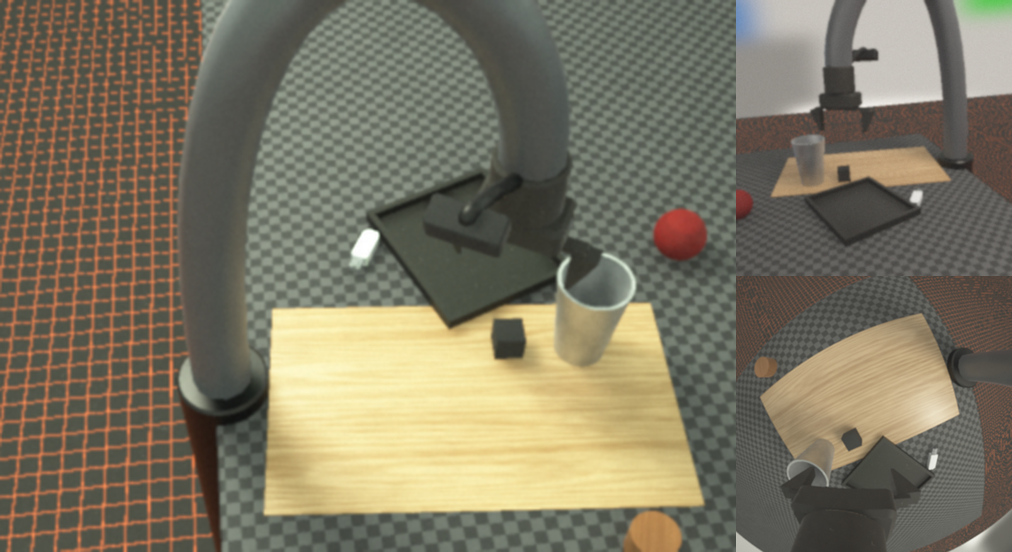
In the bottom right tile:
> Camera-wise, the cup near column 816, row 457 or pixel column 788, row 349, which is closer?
the cup near column 816, row 457
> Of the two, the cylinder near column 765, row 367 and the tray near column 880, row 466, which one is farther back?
the tray
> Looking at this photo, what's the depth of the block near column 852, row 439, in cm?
about 25.1 centimeters
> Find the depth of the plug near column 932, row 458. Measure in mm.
about 291 millimeters
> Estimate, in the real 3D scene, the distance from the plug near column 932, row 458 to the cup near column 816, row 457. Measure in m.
about 0.248 meters
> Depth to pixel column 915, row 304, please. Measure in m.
about 0.225 meters
